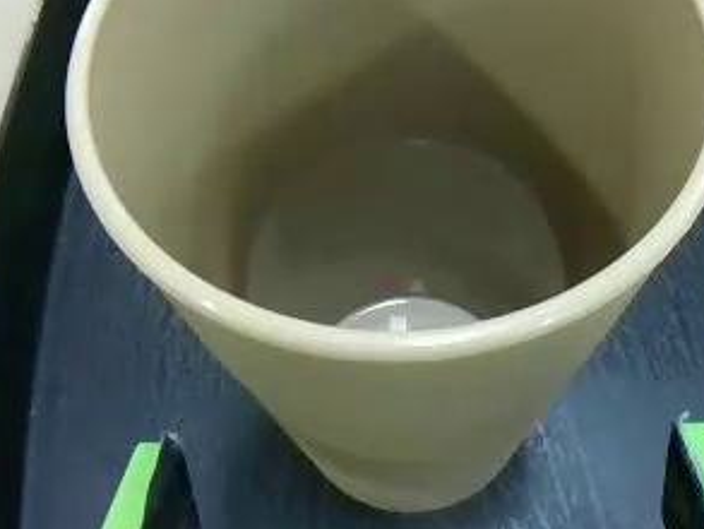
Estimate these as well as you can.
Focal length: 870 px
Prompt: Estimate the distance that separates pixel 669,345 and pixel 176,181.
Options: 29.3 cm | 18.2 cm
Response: 18.2 cm

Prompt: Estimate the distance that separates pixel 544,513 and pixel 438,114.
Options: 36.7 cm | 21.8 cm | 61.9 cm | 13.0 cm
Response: 13.0 cm

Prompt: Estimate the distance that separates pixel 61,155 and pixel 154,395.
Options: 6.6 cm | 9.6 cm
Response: 9.6 cm

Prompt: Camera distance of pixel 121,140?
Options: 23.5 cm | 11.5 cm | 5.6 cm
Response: 11.5 cm

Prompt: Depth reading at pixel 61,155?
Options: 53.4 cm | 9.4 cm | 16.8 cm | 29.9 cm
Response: 29.9 cm

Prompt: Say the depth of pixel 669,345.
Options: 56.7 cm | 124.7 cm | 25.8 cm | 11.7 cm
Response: 25.8 cm

